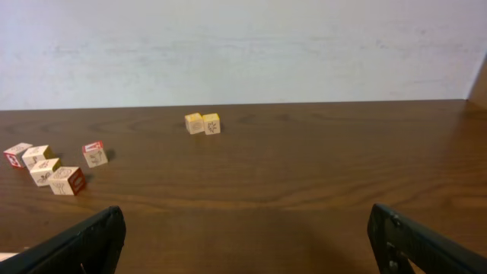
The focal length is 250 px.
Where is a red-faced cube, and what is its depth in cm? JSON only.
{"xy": [12, 153], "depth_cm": 40.0}
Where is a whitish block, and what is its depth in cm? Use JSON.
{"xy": [42, 170], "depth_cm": 35.7}
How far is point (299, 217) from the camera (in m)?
0.308
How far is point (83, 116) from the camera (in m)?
0.582
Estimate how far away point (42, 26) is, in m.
0.525
